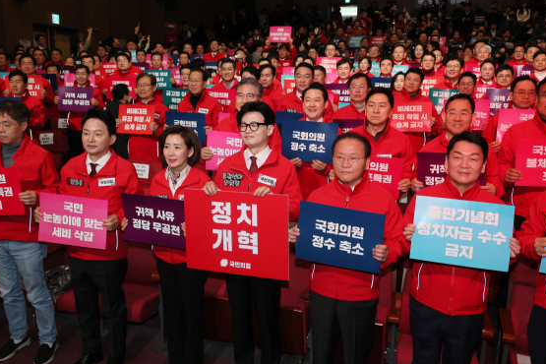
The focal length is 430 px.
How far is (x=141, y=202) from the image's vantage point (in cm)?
280

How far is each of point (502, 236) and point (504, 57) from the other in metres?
9.97

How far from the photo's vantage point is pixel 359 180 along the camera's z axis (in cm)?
259

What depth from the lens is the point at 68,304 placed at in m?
3.55

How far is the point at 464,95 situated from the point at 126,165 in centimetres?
292

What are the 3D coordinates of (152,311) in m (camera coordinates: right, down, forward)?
(-1.02, 1.10, 3.59)

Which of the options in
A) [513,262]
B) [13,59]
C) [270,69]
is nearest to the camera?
[513,262]

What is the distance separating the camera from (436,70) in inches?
344

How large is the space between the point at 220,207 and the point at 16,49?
11406 millimetres

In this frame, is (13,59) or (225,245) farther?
(13,59)

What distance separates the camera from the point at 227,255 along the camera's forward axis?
2657mm

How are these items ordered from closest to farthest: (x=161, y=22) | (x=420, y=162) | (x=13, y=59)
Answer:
(x=420, y=162), (x=13, y=59), (x=161, y=22)

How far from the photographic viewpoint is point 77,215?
291 centimetres

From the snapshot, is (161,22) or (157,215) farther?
(161,22)

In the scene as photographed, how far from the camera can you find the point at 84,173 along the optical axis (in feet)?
9.93

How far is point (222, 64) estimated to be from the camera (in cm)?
662

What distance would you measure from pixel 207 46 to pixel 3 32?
6.88 m

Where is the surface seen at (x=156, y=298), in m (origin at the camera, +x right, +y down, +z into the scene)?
(-1.00, 1.00, 3.62)

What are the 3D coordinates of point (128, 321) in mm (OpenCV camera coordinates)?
(-1193, 1148, 3471)

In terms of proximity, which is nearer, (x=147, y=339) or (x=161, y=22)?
(x=147, y=339)

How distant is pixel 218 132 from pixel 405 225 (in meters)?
2.22

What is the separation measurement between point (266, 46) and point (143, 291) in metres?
11.2

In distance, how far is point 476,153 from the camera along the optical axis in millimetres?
2444
